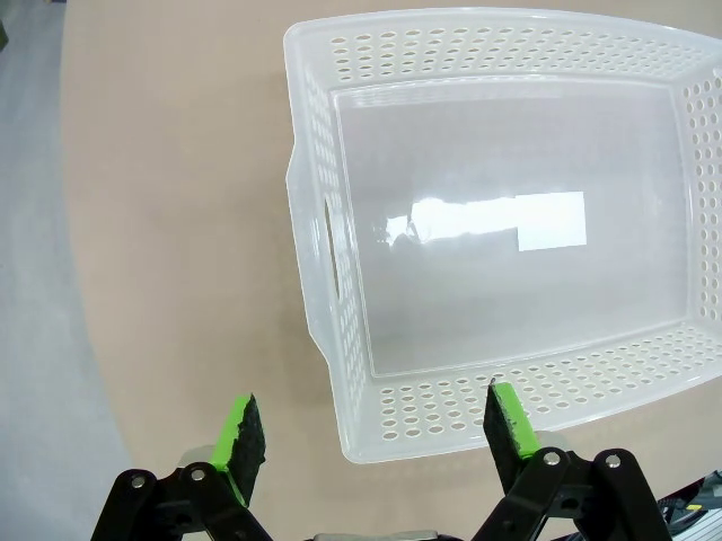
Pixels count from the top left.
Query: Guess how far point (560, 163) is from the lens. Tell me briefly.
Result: Approximately 23.5cm.
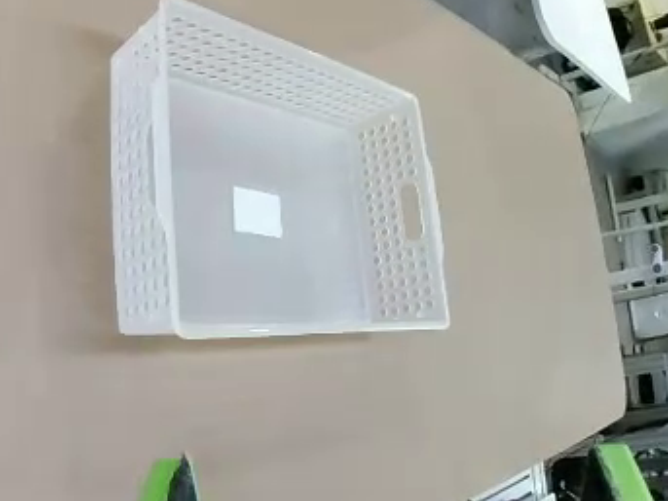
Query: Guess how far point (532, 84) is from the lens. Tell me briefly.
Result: Approximately 107.1cm.
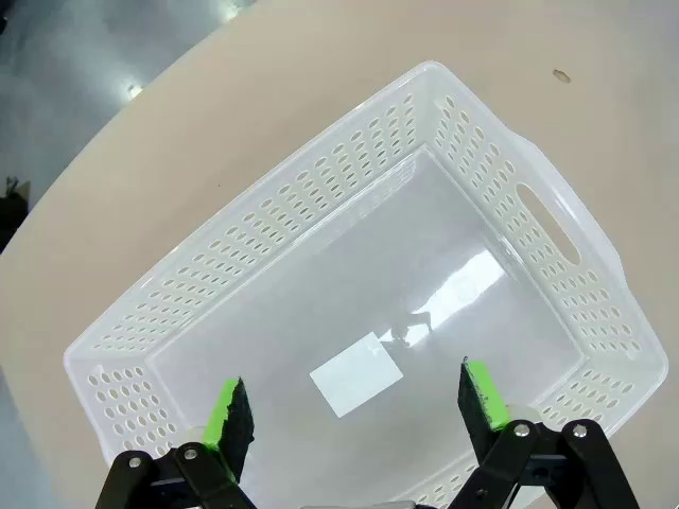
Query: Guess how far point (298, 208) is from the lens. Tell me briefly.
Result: Approximately 22.1cm.
